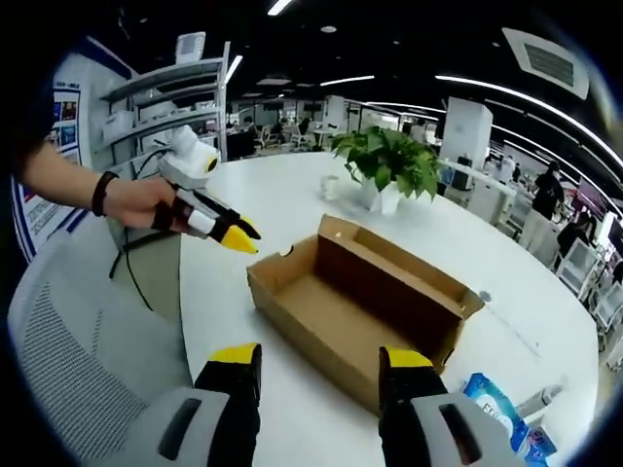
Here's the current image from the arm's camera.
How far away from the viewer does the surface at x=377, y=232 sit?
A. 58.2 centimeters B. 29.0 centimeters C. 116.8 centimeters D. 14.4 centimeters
A
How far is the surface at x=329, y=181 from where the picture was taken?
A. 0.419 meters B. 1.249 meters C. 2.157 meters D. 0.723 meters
D
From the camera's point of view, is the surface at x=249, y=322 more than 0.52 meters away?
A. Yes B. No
B
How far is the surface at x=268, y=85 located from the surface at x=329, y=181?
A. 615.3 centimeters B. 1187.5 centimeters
A
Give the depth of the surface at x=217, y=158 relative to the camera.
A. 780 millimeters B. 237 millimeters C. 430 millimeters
B
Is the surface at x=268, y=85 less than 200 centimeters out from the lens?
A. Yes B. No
B
